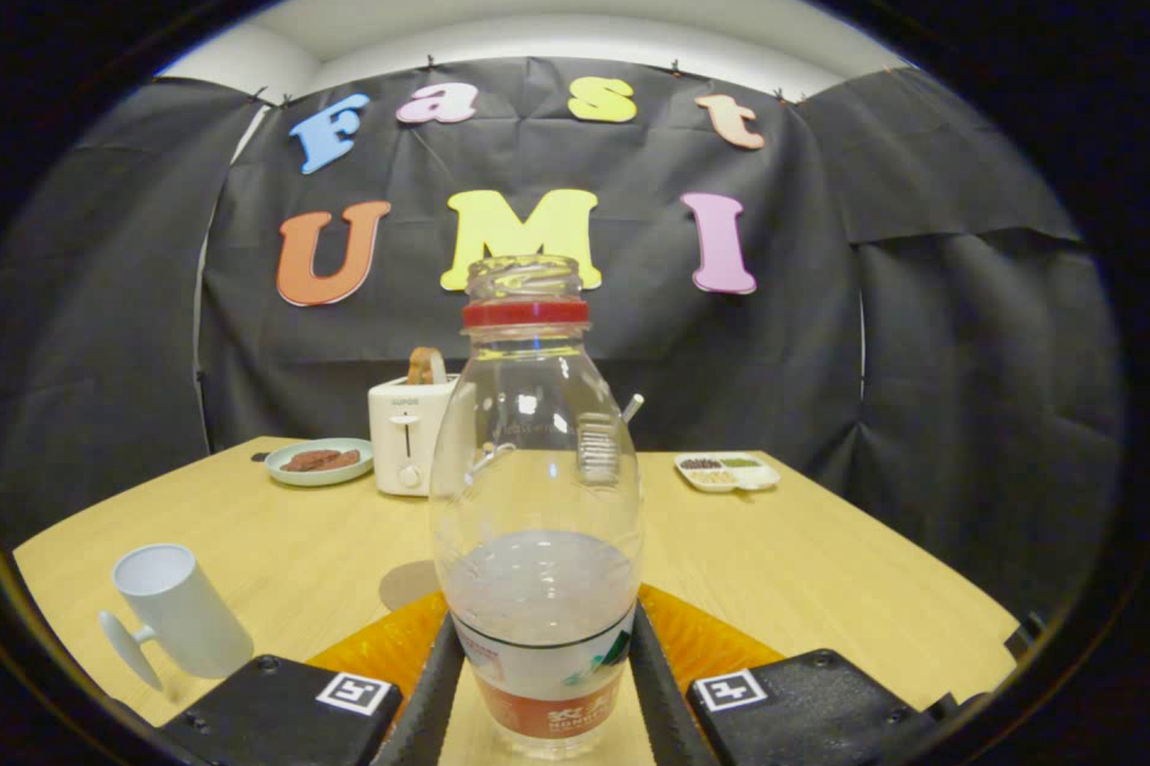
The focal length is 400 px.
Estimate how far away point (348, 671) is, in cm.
7.6
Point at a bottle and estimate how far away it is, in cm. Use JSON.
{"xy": [534, 479], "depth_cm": 8.8}
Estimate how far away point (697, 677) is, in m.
0.07
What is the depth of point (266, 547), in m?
0.36
